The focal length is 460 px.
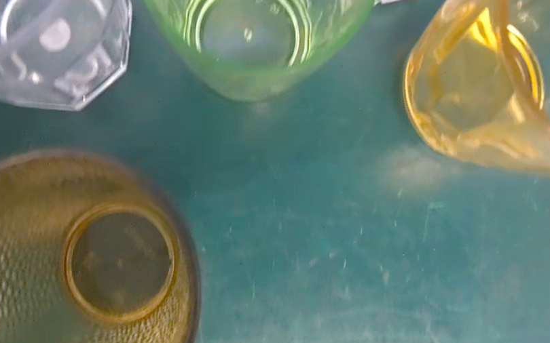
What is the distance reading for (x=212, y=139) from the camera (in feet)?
0.656

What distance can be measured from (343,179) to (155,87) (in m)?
0.091

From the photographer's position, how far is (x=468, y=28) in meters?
0.132

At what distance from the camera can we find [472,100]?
14.3cm

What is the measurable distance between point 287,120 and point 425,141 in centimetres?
6.3

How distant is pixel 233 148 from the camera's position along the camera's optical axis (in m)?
0.201

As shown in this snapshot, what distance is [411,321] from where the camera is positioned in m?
0.205

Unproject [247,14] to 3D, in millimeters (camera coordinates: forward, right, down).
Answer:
(203, -13, -67)

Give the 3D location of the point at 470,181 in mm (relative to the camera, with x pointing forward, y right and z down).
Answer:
(211, 88, 4)

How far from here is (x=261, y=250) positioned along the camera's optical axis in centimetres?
20.0

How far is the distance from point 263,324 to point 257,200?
0.048 meters

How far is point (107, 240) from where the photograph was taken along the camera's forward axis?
18.7 centimetres

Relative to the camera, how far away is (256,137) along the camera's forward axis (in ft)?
0.662

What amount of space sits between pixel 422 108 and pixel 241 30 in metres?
0.085

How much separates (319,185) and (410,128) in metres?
0.049

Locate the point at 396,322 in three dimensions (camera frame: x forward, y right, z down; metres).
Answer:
(0.204, 0.052, 0.060)

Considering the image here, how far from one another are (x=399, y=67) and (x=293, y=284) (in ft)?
0.337

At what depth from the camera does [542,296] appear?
21.1cm
